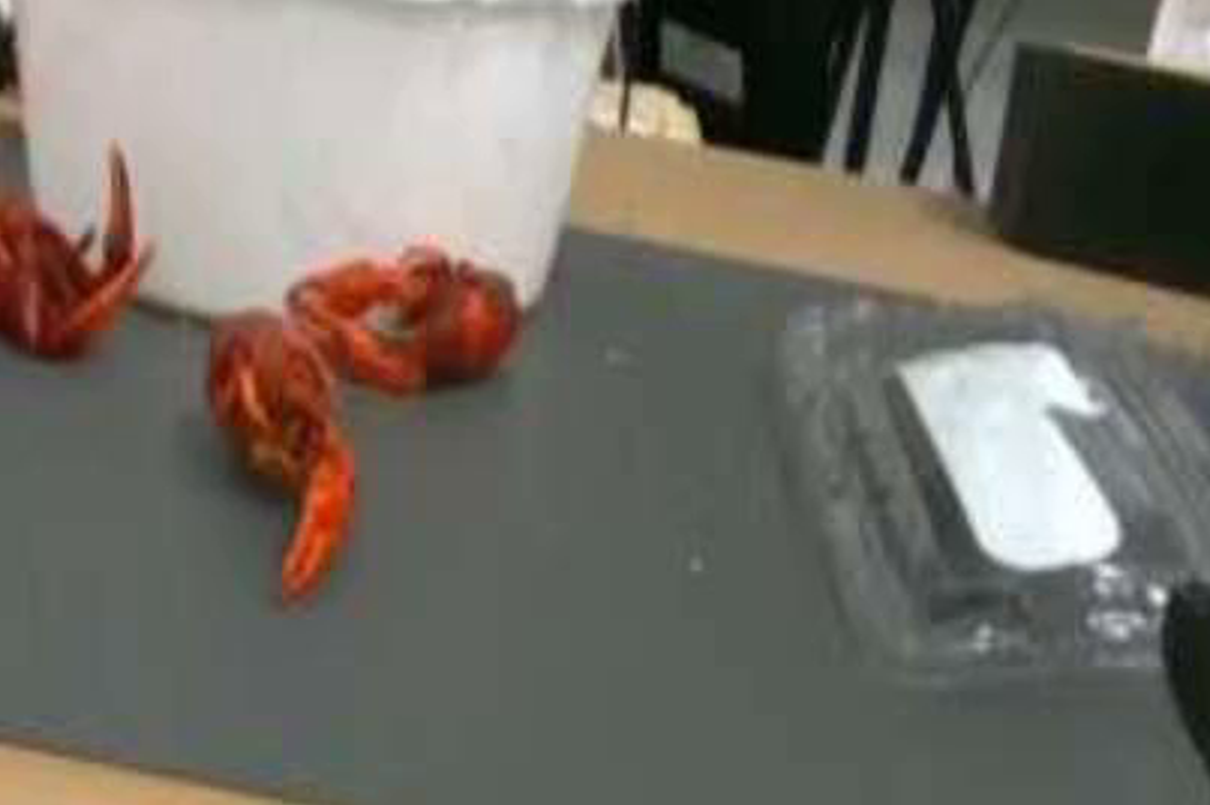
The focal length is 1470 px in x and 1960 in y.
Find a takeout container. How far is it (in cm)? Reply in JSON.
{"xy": [331, 70], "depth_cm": 42.5}
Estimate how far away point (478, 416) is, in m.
0.439
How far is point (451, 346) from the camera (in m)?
0.445
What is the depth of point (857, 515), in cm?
38.5
